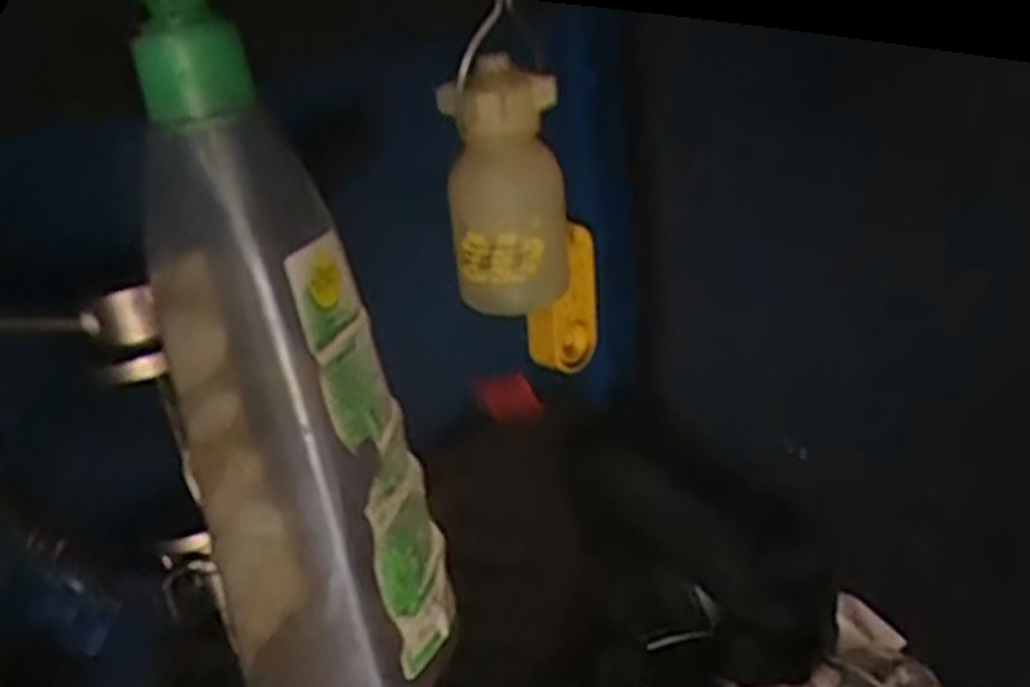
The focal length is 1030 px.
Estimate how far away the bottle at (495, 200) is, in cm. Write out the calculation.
Edges: (490, 53), (521, 317)
Actual size ≈ 9.2 cm
Size in pixels = √((521 - 490)² + (317 - 53)²) = 266 px
Depth = focal length × actual size / size in pixels = 1030 × 9.2 / 266 = 35.6 cm
